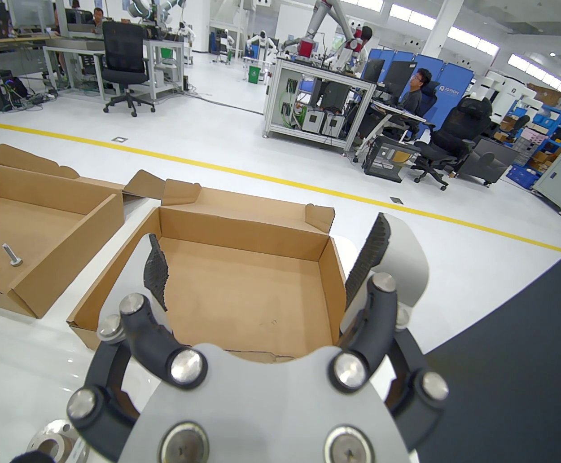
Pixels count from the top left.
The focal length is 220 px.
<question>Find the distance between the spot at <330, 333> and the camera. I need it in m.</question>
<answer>0.331 m.</answer>
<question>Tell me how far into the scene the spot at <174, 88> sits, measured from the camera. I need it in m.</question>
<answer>3.322 m.</answer>
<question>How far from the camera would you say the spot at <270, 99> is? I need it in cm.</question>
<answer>247.7 cm.</answer>
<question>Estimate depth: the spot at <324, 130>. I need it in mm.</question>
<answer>2712 mm.</answer>
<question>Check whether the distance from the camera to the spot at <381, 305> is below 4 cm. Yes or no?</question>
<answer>No.</answer>
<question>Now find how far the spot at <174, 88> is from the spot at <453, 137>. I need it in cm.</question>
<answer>439.8 cm.</answer>
